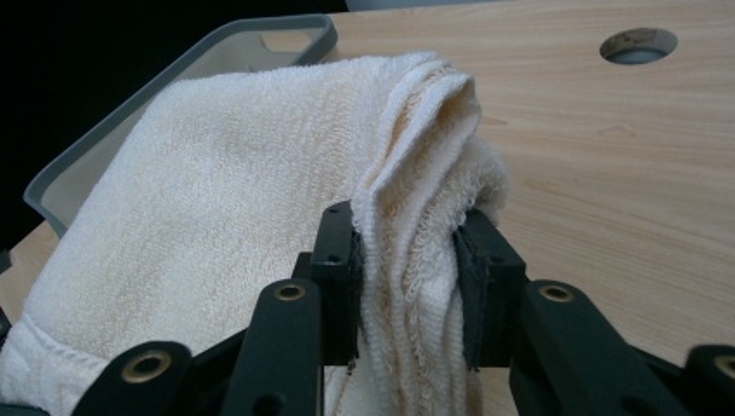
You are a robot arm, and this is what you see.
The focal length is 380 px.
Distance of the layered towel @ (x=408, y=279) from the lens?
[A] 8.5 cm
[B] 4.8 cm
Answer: A
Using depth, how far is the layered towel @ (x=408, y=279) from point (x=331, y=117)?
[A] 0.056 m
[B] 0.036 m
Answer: A
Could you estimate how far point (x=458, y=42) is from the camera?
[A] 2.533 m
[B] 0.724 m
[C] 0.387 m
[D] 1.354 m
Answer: C
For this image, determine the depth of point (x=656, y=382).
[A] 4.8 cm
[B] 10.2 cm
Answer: A
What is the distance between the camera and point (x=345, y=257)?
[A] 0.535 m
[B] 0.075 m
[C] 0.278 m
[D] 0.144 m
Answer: B
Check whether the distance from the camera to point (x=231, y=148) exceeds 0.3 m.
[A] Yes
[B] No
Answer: B
